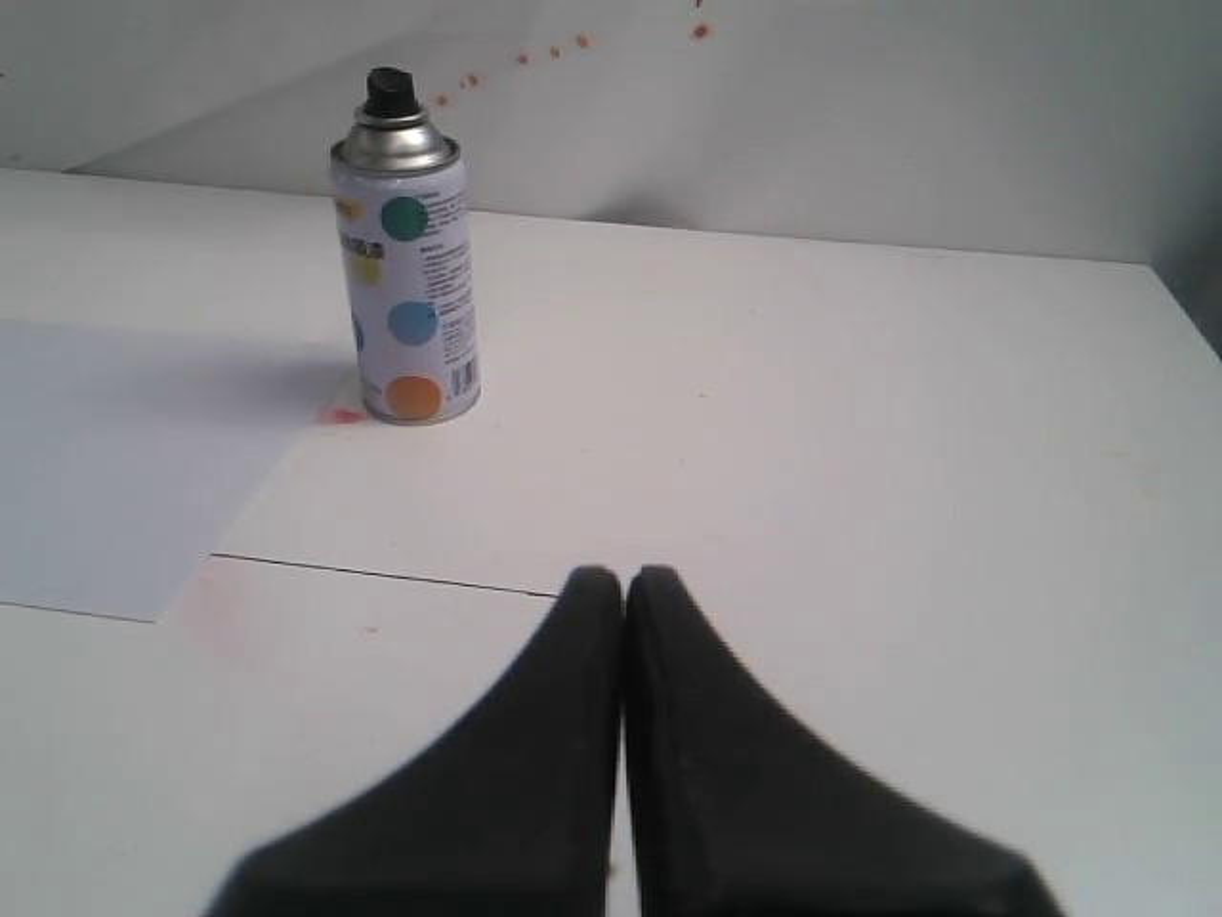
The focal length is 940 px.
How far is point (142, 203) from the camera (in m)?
0.729
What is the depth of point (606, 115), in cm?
67.8
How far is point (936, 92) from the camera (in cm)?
63.6
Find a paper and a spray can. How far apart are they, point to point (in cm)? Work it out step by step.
Paper: pixel (117, 461), depth ≈ 45.1 cm
Spray can: pixel (403, 289), depth ≈ 44.1 cm
Difference across the image ≈ 15.9 cm
Depth difference = 45.1 - 44.1 = 1.0 cm
Distance = √(difference across the image² + depth difference²) = √(15.9² + 1.0²) = 15.9 cm
